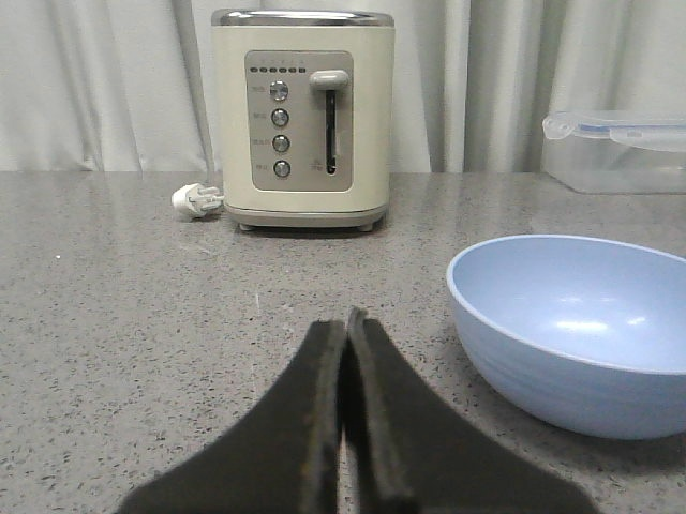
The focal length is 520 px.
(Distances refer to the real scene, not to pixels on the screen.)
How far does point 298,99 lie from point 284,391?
351 millimetres

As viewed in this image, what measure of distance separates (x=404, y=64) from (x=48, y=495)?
57.9 cm

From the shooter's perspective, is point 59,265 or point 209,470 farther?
point 59,265

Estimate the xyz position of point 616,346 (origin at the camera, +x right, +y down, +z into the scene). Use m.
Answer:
(0.147, 0.061, 0.285)

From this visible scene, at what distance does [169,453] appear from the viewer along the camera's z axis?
0.730ft

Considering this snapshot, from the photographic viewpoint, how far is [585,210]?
53.7 centimetres

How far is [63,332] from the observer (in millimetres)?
313

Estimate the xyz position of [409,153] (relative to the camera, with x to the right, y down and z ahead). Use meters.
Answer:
(0.087, -0.105, 0.691)

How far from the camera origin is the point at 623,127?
0.557 m

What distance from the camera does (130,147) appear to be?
692 millimetres

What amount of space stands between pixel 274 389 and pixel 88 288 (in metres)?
0.327

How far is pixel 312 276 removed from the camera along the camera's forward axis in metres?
0.387

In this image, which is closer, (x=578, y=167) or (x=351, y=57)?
(x=351, y=57)

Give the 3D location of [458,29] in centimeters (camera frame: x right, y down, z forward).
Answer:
(13.8, -24.6, 63.8)

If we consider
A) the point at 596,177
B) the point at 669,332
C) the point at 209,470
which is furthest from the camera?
the point at 596,177

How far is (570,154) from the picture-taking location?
594mm

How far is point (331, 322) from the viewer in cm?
11.8

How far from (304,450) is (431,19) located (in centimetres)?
65.6

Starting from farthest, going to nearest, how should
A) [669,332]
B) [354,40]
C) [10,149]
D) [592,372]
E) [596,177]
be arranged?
[10,149], [596,177], [354,40], [669,332], [592,372]

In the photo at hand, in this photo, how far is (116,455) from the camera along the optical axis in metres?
0.221

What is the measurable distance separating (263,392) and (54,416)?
95 mm

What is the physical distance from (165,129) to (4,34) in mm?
214

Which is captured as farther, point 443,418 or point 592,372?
point 592,372
